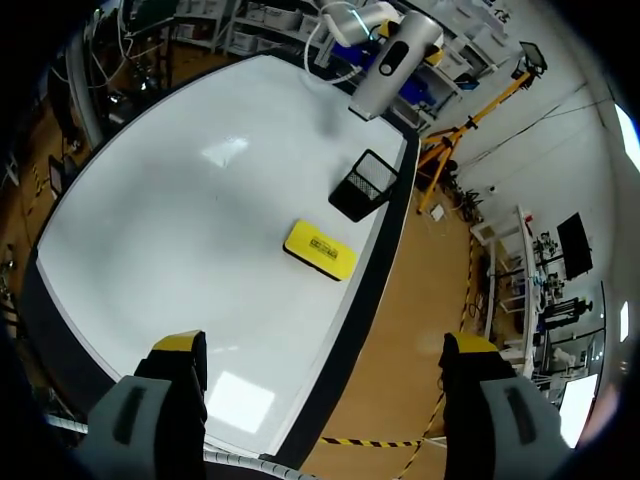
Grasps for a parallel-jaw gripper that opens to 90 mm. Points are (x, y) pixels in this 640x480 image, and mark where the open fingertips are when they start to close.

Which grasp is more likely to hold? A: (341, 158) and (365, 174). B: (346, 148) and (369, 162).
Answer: A

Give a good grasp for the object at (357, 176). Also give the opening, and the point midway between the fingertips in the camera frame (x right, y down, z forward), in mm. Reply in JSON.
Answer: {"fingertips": [[342, 171], [383, 207]], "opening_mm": 90, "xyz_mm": [62, -89, 329]}

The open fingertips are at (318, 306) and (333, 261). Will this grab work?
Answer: No

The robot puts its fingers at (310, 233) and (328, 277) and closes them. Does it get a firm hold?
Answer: No

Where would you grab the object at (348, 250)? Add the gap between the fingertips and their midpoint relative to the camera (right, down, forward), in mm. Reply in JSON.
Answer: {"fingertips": [[315, 282], [343, 241]], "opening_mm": 87, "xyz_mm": [8, 26, 335]}

